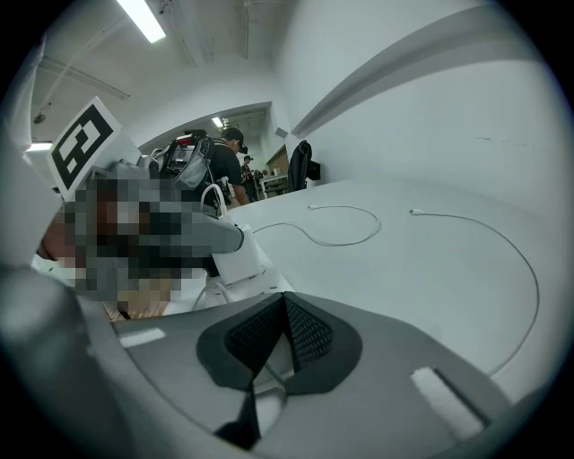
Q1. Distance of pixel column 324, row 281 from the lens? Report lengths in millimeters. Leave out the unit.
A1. 159

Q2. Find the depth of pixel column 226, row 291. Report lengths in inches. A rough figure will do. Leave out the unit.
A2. 6

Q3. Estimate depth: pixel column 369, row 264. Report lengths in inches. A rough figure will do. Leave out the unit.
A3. 6

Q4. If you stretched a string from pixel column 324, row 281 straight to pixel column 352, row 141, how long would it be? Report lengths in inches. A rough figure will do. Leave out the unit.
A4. 55

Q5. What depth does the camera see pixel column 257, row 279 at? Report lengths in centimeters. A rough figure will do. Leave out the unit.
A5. 16

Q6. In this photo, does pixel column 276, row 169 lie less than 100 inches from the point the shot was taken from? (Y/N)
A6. N

